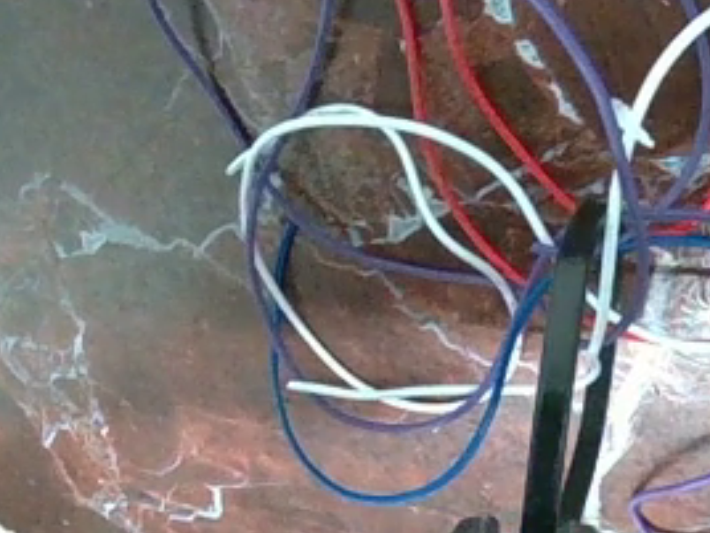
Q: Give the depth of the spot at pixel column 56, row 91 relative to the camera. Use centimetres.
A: Maybe 25.2 centimetres.
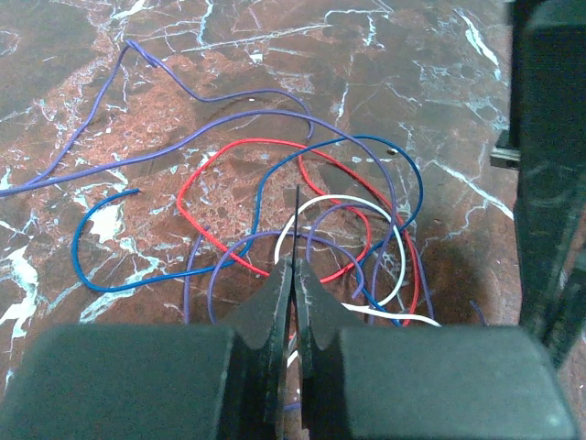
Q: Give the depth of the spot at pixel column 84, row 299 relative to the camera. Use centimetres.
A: Maybe 15.4 centimetres.
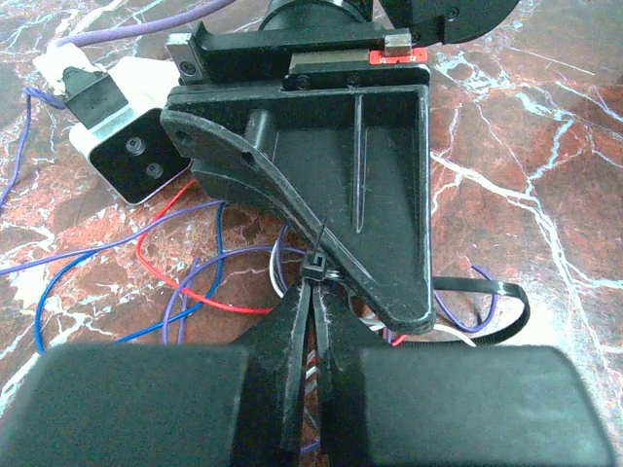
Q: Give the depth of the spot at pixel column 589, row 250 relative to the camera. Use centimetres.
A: Maybe 17.6 centimetres.
